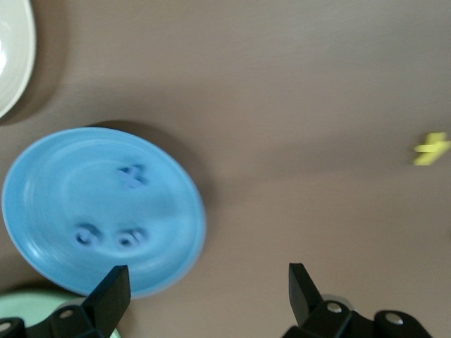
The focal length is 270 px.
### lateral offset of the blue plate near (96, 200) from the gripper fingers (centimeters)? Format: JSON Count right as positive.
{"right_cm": -12.8}

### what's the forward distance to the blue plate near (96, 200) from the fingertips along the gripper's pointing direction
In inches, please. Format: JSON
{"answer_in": 5.1}

